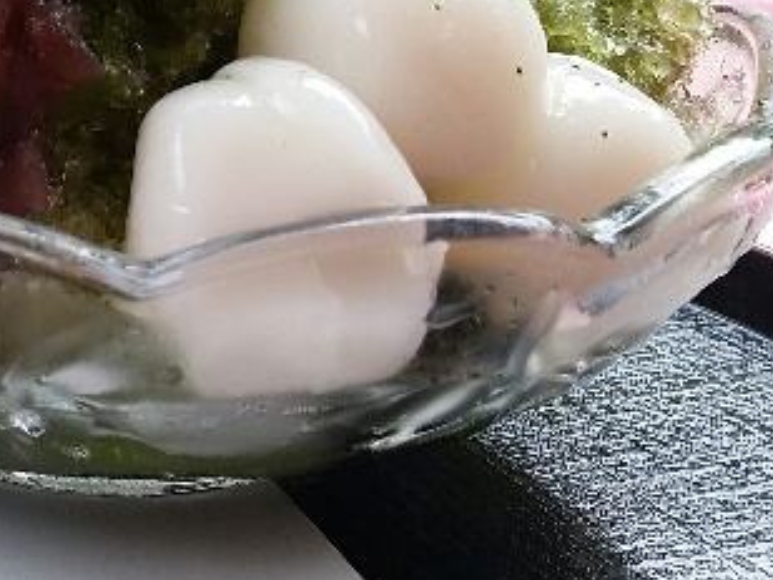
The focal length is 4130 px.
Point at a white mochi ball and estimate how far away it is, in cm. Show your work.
Position in the image: (279, 287)
Opposite edges: (217, 76), (340, 385)
Size in the image = sqrt((340 - 217)^2 + (385 - 76)^2) = 333 px
True size ≈ 3.4 cm
Distance from the camera = focal length * true size / size in the image = 4130 * 3.4 / 333 = 42.2 cm
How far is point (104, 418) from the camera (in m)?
0.424
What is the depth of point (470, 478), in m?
0.468
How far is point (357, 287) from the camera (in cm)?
41.5
